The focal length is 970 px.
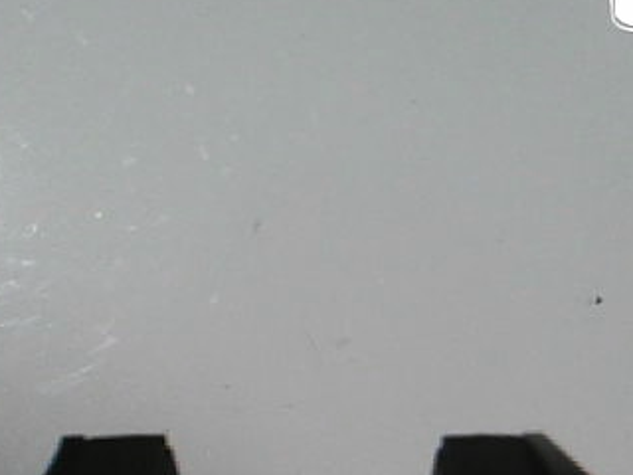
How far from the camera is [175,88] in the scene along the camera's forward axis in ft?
1.455

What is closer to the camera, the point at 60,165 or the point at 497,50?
the point at 60,165

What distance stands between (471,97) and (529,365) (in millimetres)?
137

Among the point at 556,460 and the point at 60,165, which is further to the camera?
the point at 60,165

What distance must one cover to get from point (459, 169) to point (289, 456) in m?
0.159

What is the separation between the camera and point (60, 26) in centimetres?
45.0

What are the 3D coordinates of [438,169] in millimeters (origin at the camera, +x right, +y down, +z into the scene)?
(55, -31, 446)

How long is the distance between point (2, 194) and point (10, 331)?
0.062 m

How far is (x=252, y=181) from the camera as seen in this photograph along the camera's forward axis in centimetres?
42.5

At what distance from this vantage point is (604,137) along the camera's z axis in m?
0.472

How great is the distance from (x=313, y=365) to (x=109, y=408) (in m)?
0.081

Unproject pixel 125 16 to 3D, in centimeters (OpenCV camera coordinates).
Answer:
(-9.0, -10.4, 46.0)

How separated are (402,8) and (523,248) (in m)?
0.142

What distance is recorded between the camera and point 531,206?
0.444 meters

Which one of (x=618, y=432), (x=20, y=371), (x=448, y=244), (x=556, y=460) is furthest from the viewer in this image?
(x=448, y=244)

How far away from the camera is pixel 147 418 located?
36.5 centimetres

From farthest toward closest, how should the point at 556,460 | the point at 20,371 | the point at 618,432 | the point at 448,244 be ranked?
the point at 448,244
the point at 618,432
the point at 20,371
the point at 556,460

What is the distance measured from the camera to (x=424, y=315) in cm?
40.7

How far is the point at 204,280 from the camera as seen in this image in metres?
0.397

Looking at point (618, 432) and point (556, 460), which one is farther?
point (618, 432)

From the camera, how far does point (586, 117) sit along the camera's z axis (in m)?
0.476

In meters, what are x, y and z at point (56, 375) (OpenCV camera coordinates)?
(-0.099, 0.052, 0.367)

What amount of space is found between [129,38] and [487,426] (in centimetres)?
23.8
